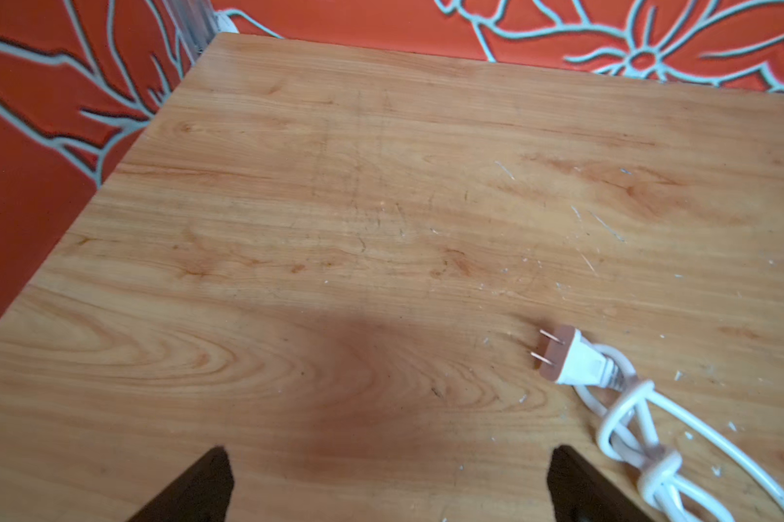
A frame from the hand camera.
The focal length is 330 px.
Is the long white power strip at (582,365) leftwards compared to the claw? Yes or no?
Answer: no
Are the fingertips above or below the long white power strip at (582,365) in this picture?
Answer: below
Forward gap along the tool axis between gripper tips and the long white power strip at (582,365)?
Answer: approx. 0.078 meters
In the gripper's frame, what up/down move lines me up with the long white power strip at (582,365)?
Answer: 0.034 meters down
